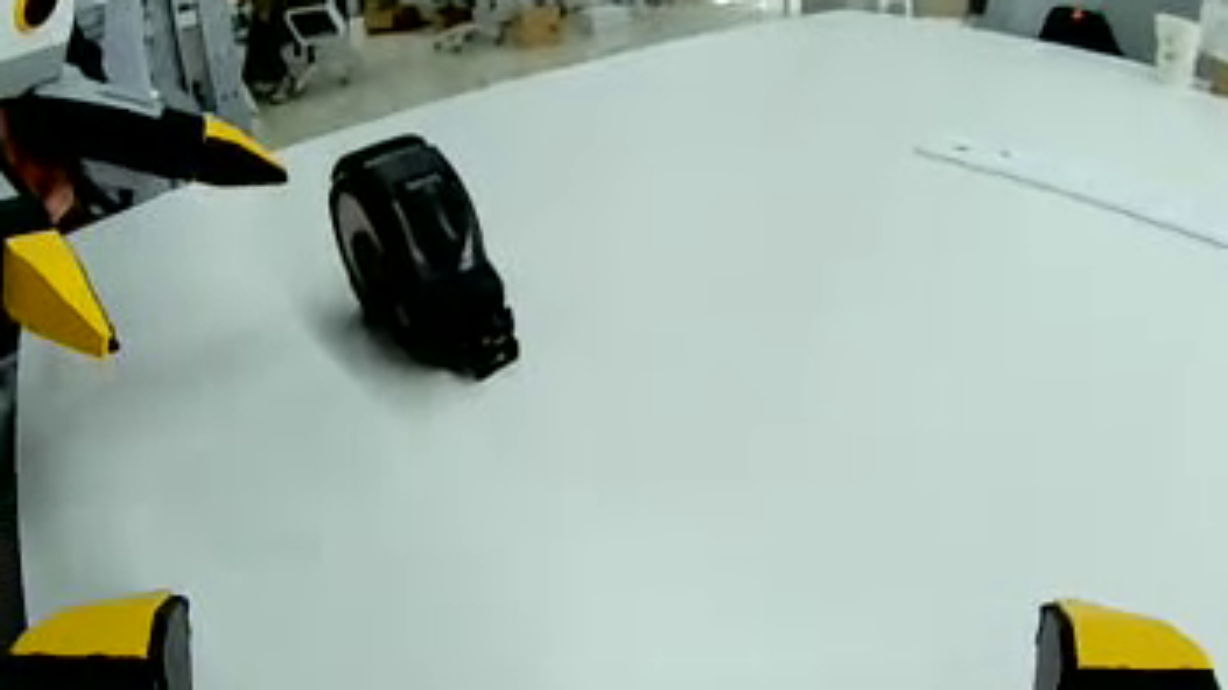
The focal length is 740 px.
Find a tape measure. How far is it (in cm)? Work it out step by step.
Pixel: (425, 250)
Edges: (376, 146), (455, 363)
Apparent size = √((455 − 376)² + (363 − 146)²) = 231 px
Physical size ≈ 9.7 cm
Distance from the camera = focal length × physical size ÷ apparent size = 740 × 9.7 ÷ 231 = 31.1 cm
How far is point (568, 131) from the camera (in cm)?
58.6
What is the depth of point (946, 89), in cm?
66.0
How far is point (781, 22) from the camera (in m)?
1.020
